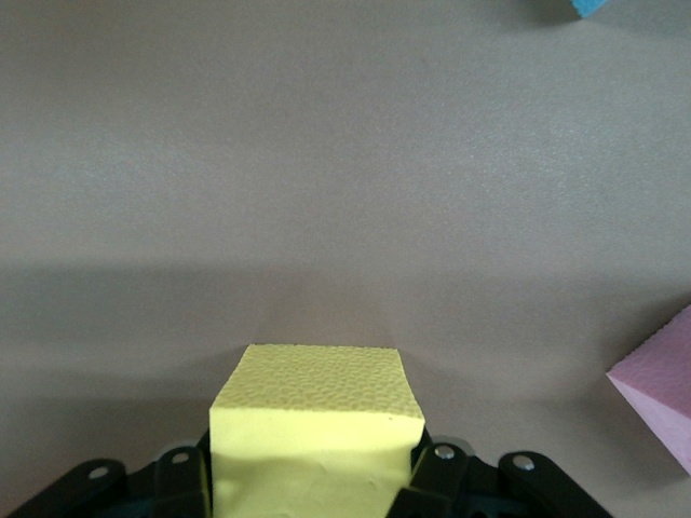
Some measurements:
The spot at column 321, row 359 lies at roughly 151 mm from the camera.
Measured point to point, the spot at column 34, row 240 and the spot at column 321, row 359 are 124 mm apart.
The spot at column 133, row 405 and the spot at column 405, row 420 sit about 121 mm from each other.
The camera is separated from the spot at column 545, row 175 by 167 mm.
A straight line from the spot at column 545, row 175 to the spot at column 136, row 53 would be 168 mm long.
The spot at column 405, row 420 sits 112 mm from the camera.
The spot at column 133, row 405 appears at a camera distance of 171 mm.
